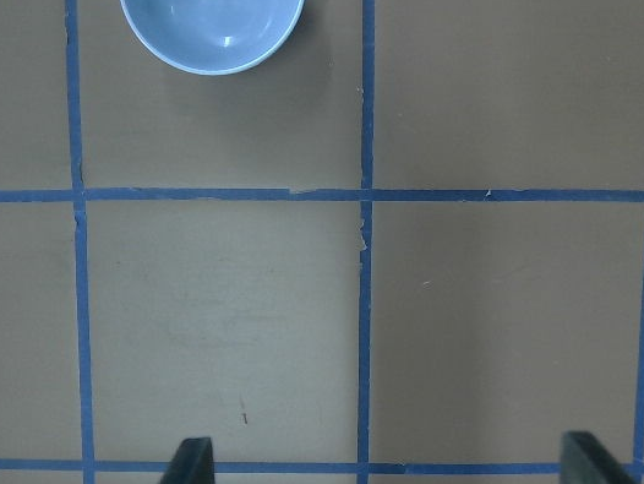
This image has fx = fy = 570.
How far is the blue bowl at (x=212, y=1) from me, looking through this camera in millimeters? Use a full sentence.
Seen from the camera, the blue bowl at (x=212, y=1) lies at a depth of 458 millimetres.
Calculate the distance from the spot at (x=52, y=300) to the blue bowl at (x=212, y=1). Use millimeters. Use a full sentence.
Between the spot at (x=52, y=300) and the blue bowl at (x=212, y=1), the distance is 284 millimetres.
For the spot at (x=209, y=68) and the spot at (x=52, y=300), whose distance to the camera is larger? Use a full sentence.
Depth comparison of the spot at (x=209, y=68) and the spot at (x=52, y=300): the farther is the spot at (x=52, y=300).
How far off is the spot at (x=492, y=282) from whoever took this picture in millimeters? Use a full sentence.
The estimated depth of the spot at (x=492, y=282) from the camera is 478 millimetres.
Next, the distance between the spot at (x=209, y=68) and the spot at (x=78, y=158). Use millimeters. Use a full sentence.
Measured in 3D, the distance from the spot at (x=209, y=68) to the spot at (x=78, y=158) is 143 millimetres.
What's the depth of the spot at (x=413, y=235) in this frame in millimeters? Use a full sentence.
The camera sees the spot at (x=413, y=235) at a depth of 477 millimetres.
